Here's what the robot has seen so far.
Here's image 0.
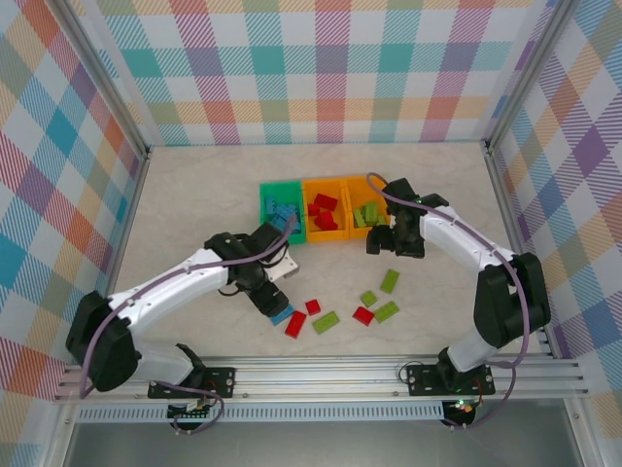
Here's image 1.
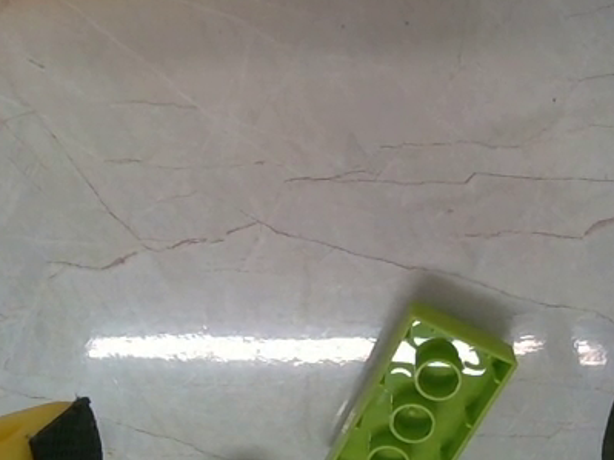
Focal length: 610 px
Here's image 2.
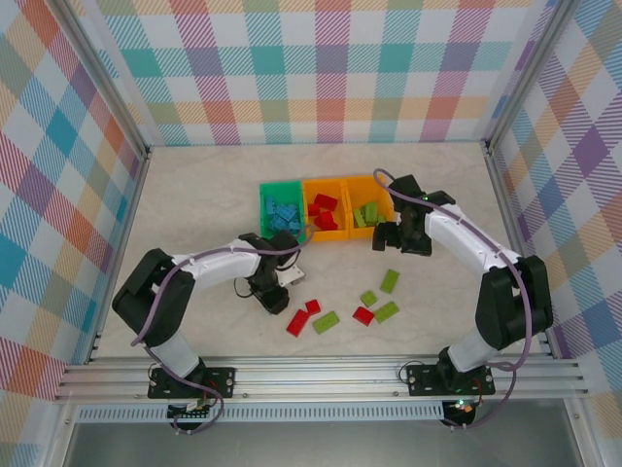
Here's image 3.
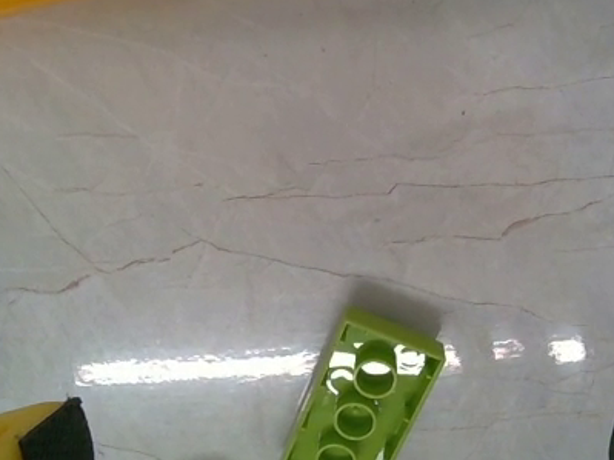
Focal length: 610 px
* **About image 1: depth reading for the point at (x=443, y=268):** 17 cm.
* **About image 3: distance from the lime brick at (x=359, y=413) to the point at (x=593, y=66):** 12 cm.
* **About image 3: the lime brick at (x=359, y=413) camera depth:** 19 cm.
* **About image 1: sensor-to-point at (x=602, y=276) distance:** 16 cm.
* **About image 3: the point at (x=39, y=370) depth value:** 21 cm.
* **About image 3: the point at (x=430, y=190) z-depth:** 17 cm.
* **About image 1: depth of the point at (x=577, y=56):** 15 cm.
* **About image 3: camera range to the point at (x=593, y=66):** 16 cm.
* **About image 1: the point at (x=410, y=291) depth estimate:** 17 cm.
